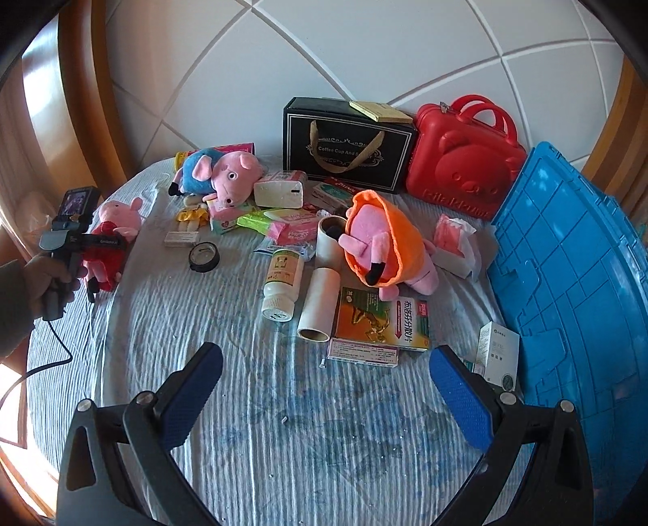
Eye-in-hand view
check: width of the cardboard tube seen at (316, 322) < 2 centimetres? Write 1 for yes and 0 for no.

0

Let me know the length of the cardboard tube seen at (316, 322). Give it in cm.

10.7

What is the true length of the white bottle seen at (282, 280), not its size in pixels (cm)?

10.9

Give me the range from the camera to the cardboard tube seen at (316, 322). Give it in cm.

32.2

For my lab report, what is the width of the white bottle seen at (282, 280) (cm)?

4.8

